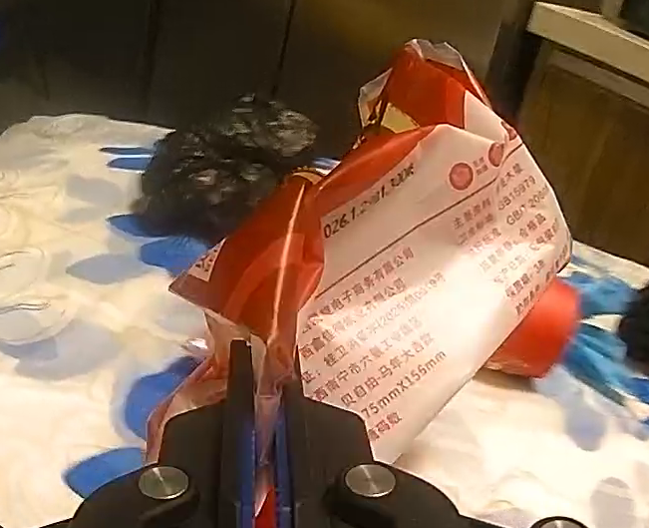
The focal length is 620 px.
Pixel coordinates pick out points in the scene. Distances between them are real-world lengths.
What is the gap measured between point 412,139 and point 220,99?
1055mm

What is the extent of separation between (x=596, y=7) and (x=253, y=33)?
0.781m

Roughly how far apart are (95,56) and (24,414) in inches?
46.25

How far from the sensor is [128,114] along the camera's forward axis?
4.385 ft

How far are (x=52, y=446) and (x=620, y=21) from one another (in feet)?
4.200

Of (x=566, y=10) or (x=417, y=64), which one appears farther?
(x=566, y=10)

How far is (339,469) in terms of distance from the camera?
0.273 feet

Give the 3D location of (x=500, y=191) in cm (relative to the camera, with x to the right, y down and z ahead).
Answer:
(4.4, -1.7, 14.8)

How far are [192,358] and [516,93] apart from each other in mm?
833

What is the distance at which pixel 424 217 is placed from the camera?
0.464ft

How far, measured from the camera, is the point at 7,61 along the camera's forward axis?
104.1 cm

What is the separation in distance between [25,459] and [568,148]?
91.9cm

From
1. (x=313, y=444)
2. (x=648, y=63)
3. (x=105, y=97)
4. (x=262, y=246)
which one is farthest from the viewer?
(x=105, y=97)

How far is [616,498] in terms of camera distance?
259 millimetres

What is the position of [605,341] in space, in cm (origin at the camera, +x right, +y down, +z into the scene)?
(17.8, 5.1, 36.0)

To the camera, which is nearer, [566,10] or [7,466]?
[7,466]

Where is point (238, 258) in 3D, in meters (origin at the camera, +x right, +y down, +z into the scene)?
(-0.017, -0.001, 0.119)

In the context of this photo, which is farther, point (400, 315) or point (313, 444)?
point (400, 315)

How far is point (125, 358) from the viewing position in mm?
252

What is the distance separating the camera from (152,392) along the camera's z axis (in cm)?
24.1

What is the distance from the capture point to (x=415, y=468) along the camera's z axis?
0.251 metres

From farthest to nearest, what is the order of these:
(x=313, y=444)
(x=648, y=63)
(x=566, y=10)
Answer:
1. (x=566, y=10)
2. (x=648, y=63)
3. (x=313, y=444)

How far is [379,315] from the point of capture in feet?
0.443
